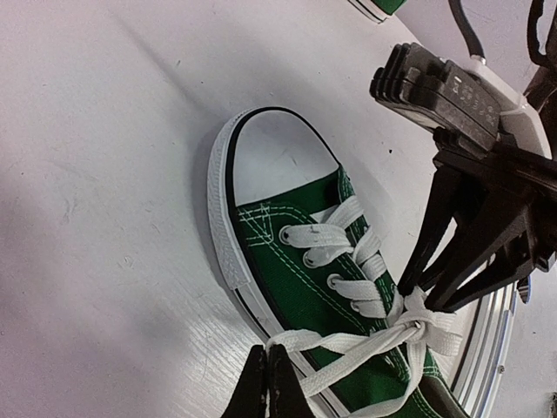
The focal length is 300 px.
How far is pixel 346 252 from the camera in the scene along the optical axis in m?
0.138

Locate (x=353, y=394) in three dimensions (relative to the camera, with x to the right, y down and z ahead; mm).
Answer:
(43, 99, 129)

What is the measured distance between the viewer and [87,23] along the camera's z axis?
165 millimetres

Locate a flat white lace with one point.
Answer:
(334, 340)

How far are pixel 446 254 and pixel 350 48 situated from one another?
0.274 metres

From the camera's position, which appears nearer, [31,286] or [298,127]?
[31,286]

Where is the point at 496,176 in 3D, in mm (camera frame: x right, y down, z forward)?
(113, -14, 118)

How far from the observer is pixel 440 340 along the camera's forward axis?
0.116 m

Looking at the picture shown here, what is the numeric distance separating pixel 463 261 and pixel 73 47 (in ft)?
0.886

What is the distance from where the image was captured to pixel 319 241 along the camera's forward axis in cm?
13.7

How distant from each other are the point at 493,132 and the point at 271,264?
11.6cm

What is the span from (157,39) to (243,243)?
167 millimetres

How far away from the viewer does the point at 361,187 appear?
0.233 m

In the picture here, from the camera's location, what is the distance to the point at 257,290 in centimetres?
13.8

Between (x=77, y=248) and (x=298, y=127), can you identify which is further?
(x=298, y=127)

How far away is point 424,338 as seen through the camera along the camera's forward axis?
0.119 metres

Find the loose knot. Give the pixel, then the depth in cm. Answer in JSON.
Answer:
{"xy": [416, 323], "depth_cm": 11.9}

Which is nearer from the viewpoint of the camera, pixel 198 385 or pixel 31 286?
pixel 31 286

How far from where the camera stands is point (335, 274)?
140 millimetres
